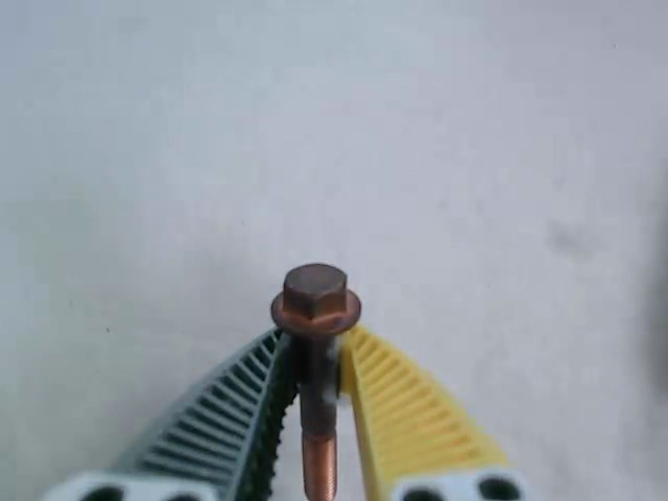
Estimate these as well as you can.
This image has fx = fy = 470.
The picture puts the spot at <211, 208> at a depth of 20.2 centimeters.
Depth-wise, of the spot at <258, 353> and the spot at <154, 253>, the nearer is the spot at <258, 353>.
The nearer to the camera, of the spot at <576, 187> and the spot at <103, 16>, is the spot at <576, 187>.
